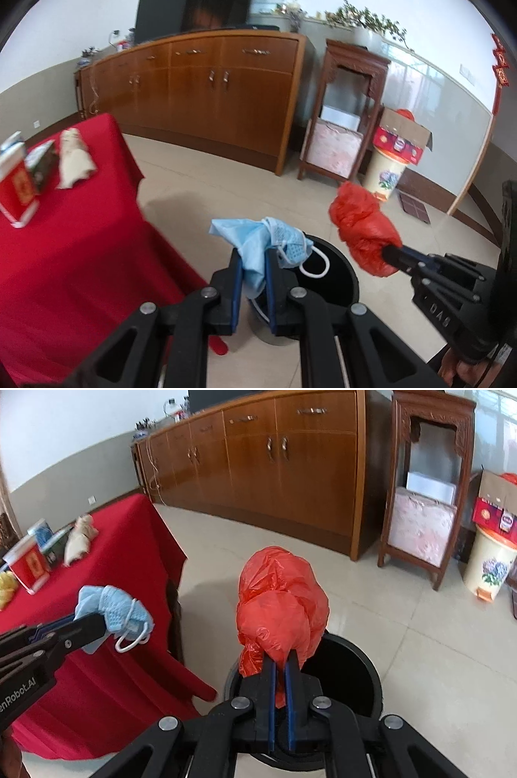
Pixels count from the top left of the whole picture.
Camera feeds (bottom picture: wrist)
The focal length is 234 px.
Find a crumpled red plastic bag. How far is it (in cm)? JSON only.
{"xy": [282, 612], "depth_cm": 12.4}
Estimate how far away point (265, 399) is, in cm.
76.4
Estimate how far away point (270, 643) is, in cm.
11.5
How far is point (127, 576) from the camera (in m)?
0.32
